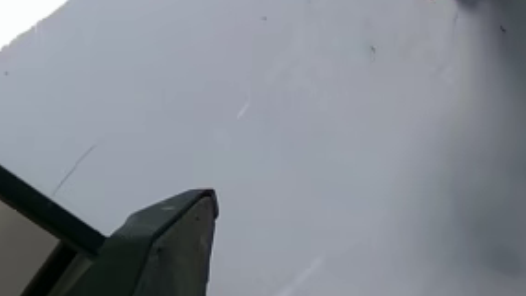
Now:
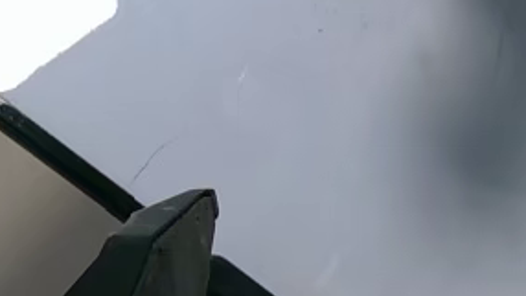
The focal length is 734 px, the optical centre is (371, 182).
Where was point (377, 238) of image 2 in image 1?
[329, 238]
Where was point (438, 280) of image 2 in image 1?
[394, 280]
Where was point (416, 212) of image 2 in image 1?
[370, 209]
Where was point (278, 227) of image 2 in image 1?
[222, 231]
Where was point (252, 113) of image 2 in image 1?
[192, 109]
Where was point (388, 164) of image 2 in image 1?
[340, 159]
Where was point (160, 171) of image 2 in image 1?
[90, 176]
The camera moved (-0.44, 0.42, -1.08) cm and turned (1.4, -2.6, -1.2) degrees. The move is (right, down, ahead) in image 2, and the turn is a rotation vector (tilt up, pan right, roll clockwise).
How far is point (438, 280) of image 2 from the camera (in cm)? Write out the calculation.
In image 1: (394, 280)
Lens distortion: small
With the camera's turn undone = (394, 280) rotated by (-1.4, 2.6, 1.2) degrees = (425, 299)
Parallax in y = 299 − 280 = 19 px
Pixels from centre = 299 − 182 = 117 px
Depth = (focal length × move down − pixels from centre × move ahead) ÷ parallax = (734 × 0.42 − 117 × (-1.08)) ÷ 19 = (308.28 − (-126.36)) ÷ 19 = 434.64 ÷ 19 = 22.9 cm
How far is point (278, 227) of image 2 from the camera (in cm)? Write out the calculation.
In image 1: (222, 231)
Lens distortion: small
With the camera's turn undone = (222, 231) rotated by (-1.4, 2.6, 1.2) degrees = (255, 246)
Parallax in x = 255 − 278 = -23 px
Pixels from centre = 255 − 371 = -116 px
Depth = (focal length × move right − pixels from centre × move ahead) ÷ parallax = (734 × (-0.44) − (-116) × (-1.08)) ÷ (-23) = (-322.96 − 125.28) ÷ (-23) = -448.24 ÷ (-23) = 19.5 cm
